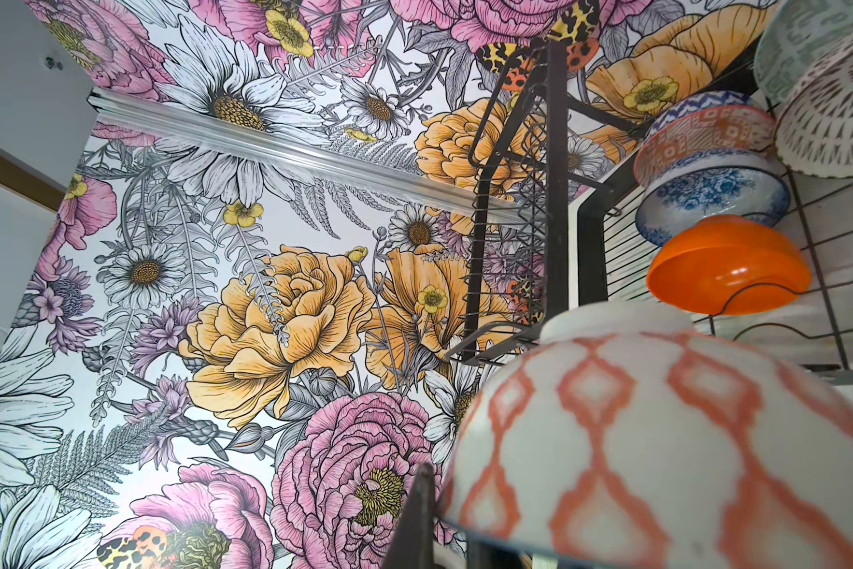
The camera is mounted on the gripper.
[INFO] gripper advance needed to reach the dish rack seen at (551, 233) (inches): 7
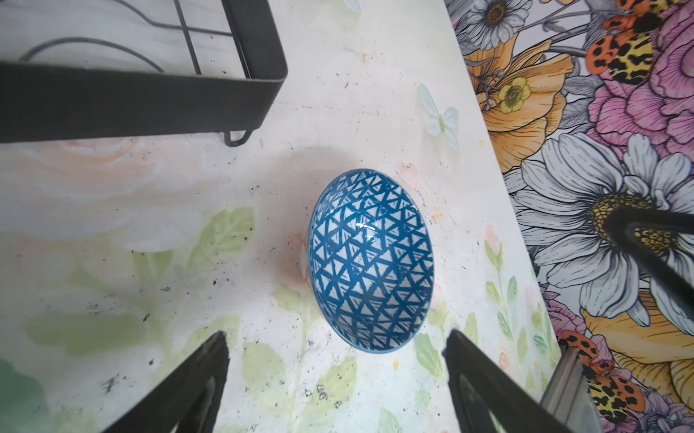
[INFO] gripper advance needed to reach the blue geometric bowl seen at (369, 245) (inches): 5
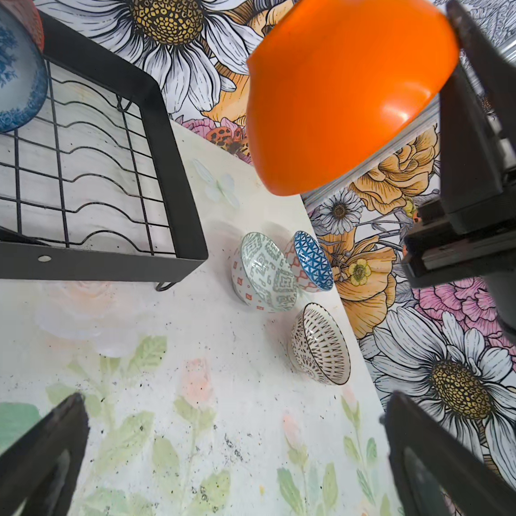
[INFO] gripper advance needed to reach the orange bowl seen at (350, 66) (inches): 3
